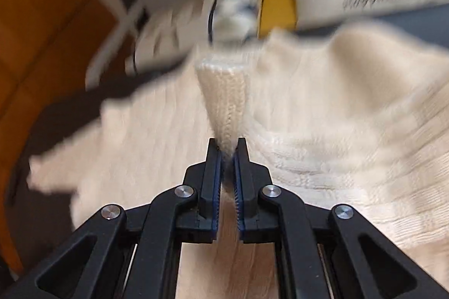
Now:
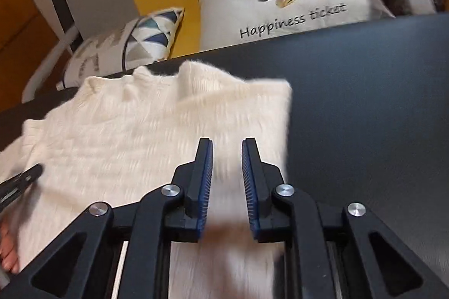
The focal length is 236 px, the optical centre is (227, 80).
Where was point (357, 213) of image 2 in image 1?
on the gripper
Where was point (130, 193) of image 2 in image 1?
hidden
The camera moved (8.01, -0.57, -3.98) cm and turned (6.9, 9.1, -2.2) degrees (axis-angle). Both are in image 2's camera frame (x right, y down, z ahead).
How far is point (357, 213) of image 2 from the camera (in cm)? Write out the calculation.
In image 1: it moves with the camera, so can't triangulate
Estimated depth ≈ 6.3 cm
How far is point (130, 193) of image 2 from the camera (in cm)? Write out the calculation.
In image 1: hidden, so can't triangulate
Estimated depth ≈ 19.6 cm
